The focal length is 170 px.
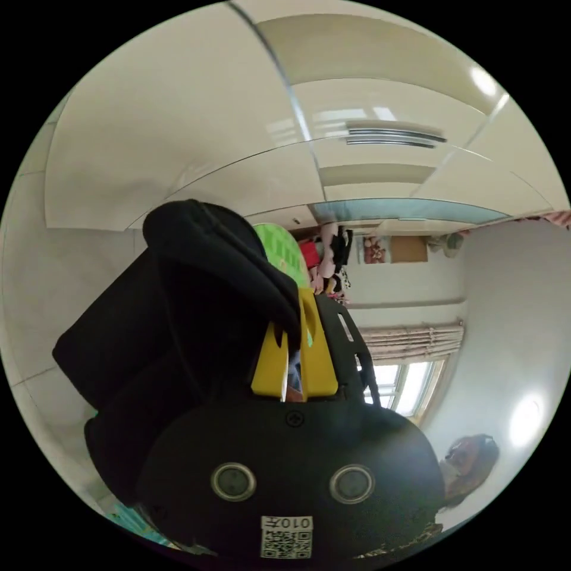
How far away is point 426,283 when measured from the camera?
6.617 feet

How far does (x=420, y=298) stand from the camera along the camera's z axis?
2070 mm

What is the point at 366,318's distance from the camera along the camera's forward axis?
232.9 centimetres

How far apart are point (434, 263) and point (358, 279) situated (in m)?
1.264

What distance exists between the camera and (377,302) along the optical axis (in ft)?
7.554

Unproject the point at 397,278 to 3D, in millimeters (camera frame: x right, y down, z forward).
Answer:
(1636, -206, 2162)

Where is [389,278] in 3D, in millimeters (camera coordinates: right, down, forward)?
(1518, -206, 2202)

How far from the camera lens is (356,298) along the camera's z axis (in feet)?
7.872

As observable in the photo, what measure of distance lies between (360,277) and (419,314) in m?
1.118

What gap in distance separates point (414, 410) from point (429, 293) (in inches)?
96.93

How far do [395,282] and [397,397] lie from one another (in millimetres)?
2262

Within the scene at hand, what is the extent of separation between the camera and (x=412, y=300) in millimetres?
2120

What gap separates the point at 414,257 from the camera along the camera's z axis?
1.999m

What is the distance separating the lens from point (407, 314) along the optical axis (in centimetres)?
212.8

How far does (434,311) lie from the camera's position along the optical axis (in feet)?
6.499

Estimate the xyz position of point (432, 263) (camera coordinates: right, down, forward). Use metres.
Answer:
(2.184, -0.431, 1.921)

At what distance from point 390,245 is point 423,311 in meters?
1.140

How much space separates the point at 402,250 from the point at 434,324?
128.2cm
